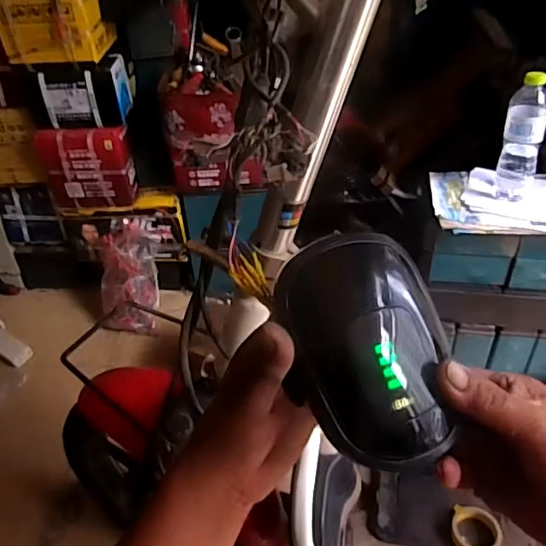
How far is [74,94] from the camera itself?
1137 millimetres

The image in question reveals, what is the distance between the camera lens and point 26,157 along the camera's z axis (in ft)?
4.179

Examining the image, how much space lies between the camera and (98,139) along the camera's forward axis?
118.5cm

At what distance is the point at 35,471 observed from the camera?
3.602 feet

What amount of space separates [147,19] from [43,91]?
0.304m

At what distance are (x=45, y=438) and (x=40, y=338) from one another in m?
0.282

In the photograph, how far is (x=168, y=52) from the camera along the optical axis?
1.261m

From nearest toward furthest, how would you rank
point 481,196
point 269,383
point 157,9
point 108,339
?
point 269,383 → point 481,196 → point 157,9 → point 108,339

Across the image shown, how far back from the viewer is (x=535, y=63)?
122.2 centimetres

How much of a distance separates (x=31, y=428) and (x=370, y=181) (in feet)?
3.284

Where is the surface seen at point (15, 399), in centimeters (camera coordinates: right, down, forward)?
(-59.3, 29.1, 120.3)

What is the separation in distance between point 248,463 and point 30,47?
106.3cm

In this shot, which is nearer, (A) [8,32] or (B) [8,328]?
(A) [8,32]

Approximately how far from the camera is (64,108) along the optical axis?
3.793ft

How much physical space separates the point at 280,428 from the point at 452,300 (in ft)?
2.629

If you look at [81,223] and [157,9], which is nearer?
[157,9]

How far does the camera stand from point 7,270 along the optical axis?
1492mm

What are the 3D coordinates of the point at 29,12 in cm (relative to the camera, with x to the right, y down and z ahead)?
(-49.4, -52.9, 103.0)

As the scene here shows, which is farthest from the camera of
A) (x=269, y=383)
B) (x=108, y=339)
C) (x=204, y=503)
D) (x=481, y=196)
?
(x=108, y=339)

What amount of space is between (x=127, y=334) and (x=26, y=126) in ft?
1.893

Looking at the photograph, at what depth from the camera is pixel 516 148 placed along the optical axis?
0.966 meters

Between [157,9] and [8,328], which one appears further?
[8,328]

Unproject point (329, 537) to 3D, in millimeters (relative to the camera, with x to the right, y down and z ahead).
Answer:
(65, 304, 621)
